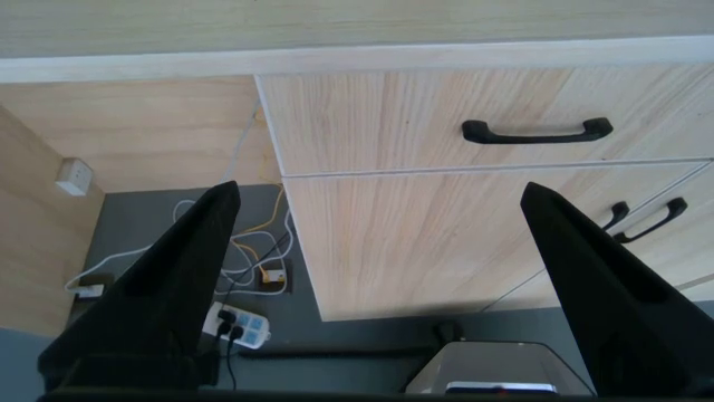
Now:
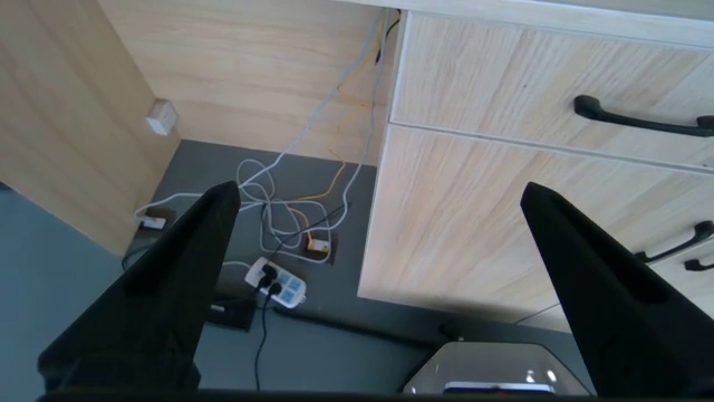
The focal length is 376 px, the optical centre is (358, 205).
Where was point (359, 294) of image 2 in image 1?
[323, 319]
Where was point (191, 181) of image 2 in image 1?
[123, 239]
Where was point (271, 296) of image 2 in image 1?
[234, 341]
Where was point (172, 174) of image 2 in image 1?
[101, 234]
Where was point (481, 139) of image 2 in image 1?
[383, 174]
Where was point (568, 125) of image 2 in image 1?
[464, 148]
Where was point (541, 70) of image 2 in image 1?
[418, 106]
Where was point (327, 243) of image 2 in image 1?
[282, 272]
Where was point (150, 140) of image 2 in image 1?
[65, 203]
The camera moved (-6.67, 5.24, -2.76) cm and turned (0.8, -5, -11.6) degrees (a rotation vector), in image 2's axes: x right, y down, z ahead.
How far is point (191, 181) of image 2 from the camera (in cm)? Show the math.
Same point in image 1: (123, 239)
Lens distortion: small
Without the rotation = (123, 239) rotated by (-0.8, 5, 11.6) degrees = (164, 200)
Disparity in x = 164 - 191 = -27 px
Pixels from centre = 164 - 358 = -194 px
Depth = (focal length · move right - pixels from centre · move ahead) / disparity = (376 · (-6.67) - (-194) · (-2.76)) / (-27) = (-2507.92 - 535.44) / (-27) = -3043.36 / (-27) = 112.7 cm
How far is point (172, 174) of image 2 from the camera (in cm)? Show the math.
Same point in image 1: (101, 234)
Lens distortion: small
Without the rotation = (101, 234) rotated by (-0.8, 5, 11.6) degrees = (145, 191)
Disparity in x = 145 - 172 = -27 px
Pixels from centre = 145 - 358 = -213 px
Depth = (focal length · move right - pixels from centre · move ahead) / disparity = (376 · (-6.67) - (-213) · (-2.76)) / (-27) = (-2507.92 - 587.88) / (-27) = -3095.8 / (-27) = 114.7 cm
